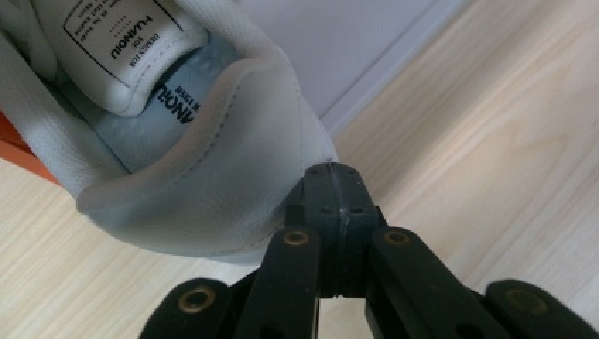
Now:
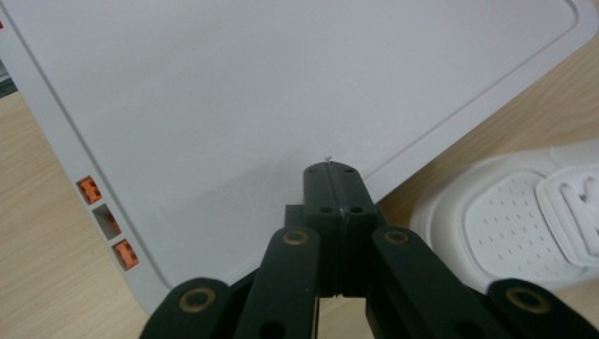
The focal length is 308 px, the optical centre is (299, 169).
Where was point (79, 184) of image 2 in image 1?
out of view
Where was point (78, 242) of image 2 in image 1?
[7, 226]
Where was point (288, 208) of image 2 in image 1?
on the gripper
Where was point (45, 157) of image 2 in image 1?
out of view
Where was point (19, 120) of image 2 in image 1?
out of view
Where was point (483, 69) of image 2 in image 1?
out of view
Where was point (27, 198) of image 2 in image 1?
out of view
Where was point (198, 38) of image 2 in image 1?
out of view
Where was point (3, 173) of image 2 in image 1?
out of view
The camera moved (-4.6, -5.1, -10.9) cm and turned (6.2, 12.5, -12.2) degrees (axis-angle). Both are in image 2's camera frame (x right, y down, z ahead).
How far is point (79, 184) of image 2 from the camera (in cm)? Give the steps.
In image 1: out of view, so can't triangulate
Depth ≈ 11.3 cm
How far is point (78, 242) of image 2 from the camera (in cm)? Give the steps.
In image 1: (7, 226)
Lens distortion: small
With the camera's turn undone = (7, 226) rotated by (-6.2, -12.5, 12.2) degrees = (-177, 191)
Parallax in x = -177 − 78 = -255 px
Pixels from centre = -177 − 299 = -476 px
Depth = (focal length × move right − pixels from centre × move ahead) / parallax = (308 × (-4.6) − (-476) × (-10.9)) / (-255) = (-1416.8 − 5188.4) / (-255) = -6605.2 / (-255) = 25.9 cm
